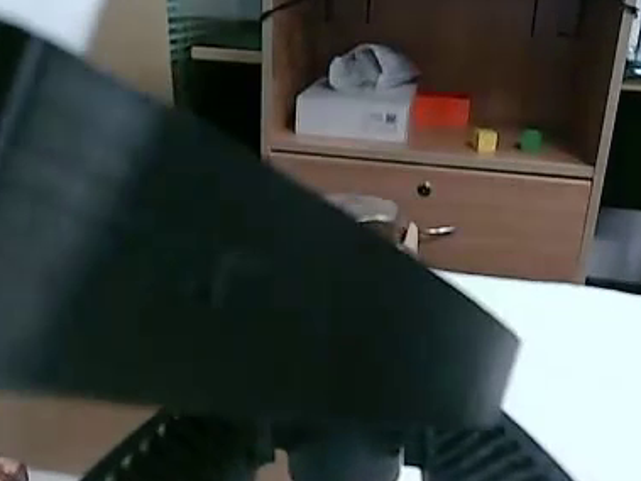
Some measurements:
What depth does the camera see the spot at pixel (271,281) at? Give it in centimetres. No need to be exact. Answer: Approximately 7 cm.
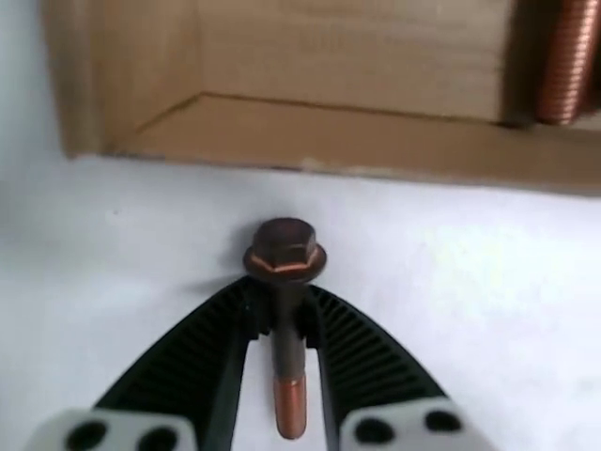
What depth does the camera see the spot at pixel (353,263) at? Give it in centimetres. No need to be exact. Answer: Approximately 13 cm.
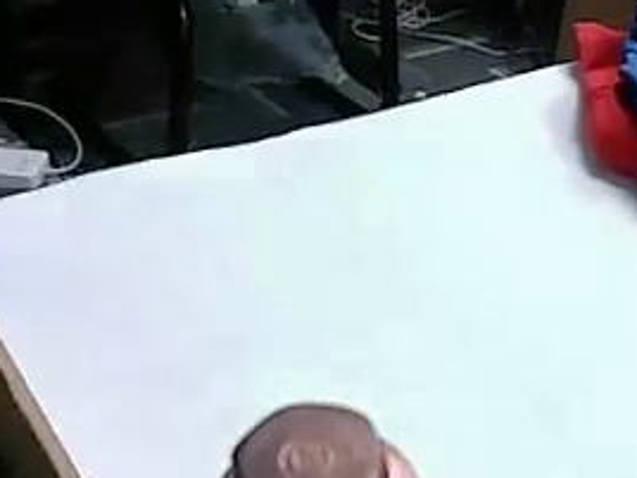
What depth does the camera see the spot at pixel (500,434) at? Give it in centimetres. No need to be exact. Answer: Approximately 34 cm.
